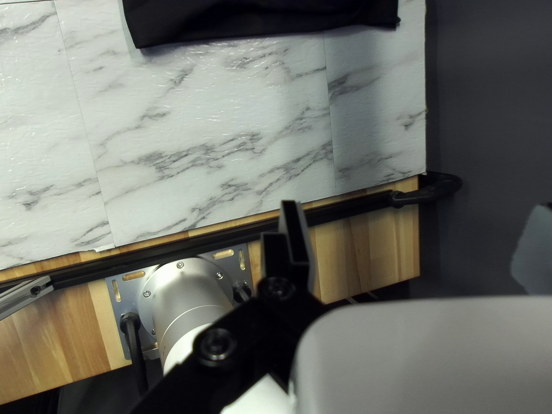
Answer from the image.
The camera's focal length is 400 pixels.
- Is pixel column 308, row 311 more in the foreground than pixel column 49, row 38?
= yes
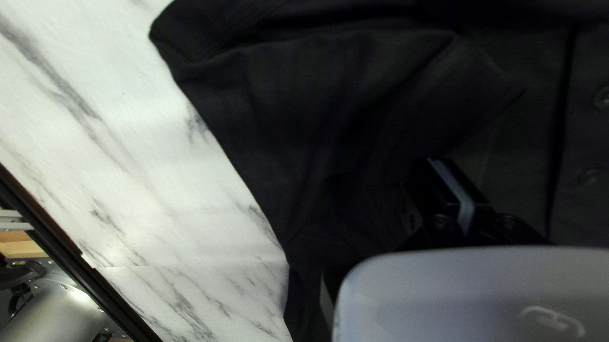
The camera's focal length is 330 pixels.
- Is pixel column 316, row 142 more in the foreground than pixel column 567, row 320?
= no
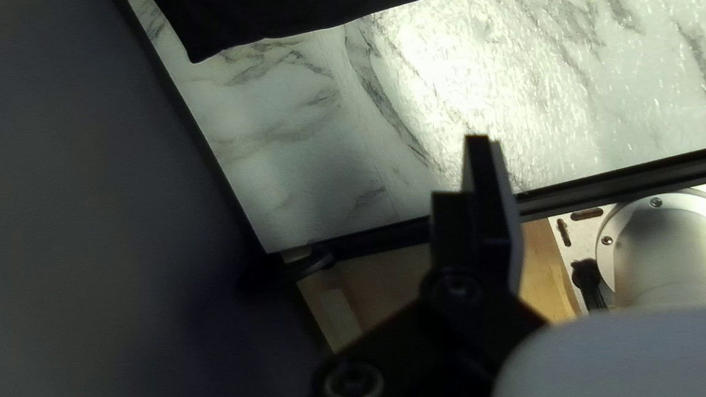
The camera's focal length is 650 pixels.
- Is pixel column 109, row 130 more in the foreground than pixel column 563, row 52?
= no
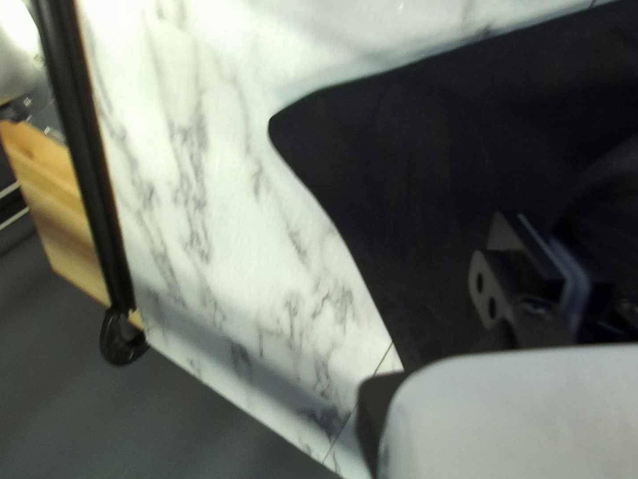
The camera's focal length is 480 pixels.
- Is pixel column 376, row 347 more in the foreground than pixel column 139, row 300?
= yes
